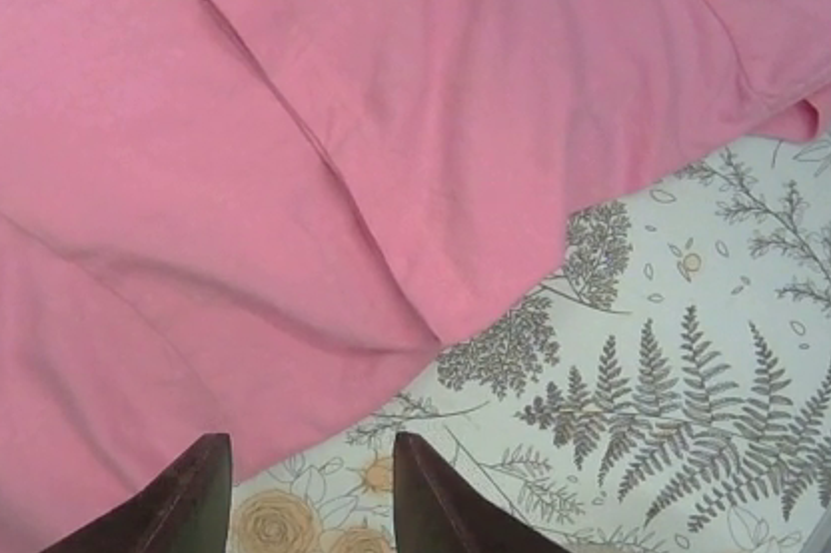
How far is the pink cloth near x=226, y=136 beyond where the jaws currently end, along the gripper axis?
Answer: About 18.9 centimeters along the axis.
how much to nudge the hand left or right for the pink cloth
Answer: Estimate: 3.7 centimeters left.
